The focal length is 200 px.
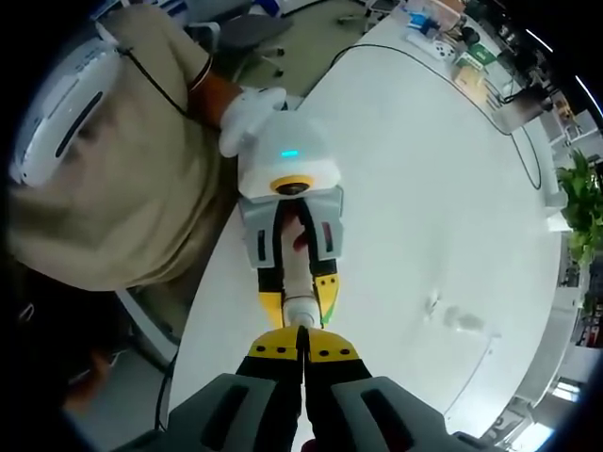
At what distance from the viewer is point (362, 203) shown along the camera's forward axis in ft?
0.830

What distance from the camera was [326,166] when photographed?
113 mm

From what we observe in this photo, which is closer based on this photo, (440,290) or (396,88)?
(440,290)

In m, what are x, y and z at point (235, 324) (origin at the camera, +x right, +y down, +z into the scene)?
(-0.095, 0.118, 0.223)

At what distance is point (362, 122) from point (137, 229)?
1.115 ft

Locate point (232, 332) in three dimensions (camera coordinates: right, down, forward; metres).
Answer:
(-0.100, 0.130, 0.221)

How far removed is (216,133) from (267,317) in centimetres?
28.9

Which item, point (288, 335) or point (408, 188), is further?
point (408, 188)

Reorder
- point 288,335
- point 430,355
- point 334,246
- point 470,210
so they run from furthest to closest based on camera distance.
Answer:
point 470,210
point 430,355
point 334,246
point 288,335

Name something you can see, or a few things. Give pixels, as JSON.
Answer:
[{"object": "leafy plant", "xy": [579, 202]}]

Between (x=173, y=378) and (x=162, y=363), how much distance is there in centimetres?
8.3

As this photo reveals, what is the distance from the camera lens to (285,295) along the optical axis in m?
0.166

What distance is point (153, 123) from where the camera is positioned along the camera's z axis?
154mm

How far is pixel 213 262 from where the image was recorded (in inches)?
9.01

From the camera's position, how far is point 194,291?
264 mm

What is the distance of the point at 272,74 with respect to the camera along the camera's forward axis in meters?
1.032

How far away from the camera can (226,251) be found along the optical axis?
0.759 ft

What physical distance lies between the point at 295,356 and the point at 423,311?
25.5 centimetres
